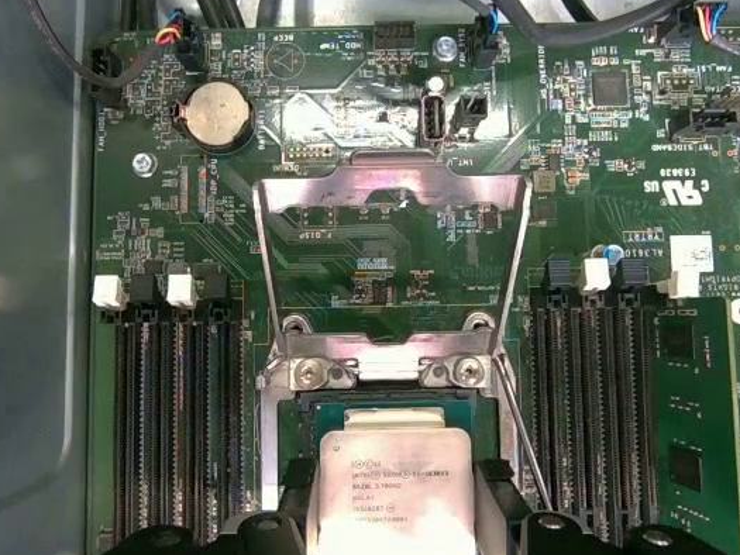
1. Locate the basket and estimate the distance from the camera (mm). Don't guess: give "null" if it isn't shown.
null
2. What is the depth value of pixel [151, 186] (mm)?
171 millimetres.
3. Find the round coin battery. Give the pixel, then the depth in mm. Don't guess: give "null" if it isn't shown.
[214, 116], 167 millimetres
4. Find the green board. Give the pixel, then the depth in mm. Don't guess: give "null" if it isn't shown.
[620, 173], 173 millimetres
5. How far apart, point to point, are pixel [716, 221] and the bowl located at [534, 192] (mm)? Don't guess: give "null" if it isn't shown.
null
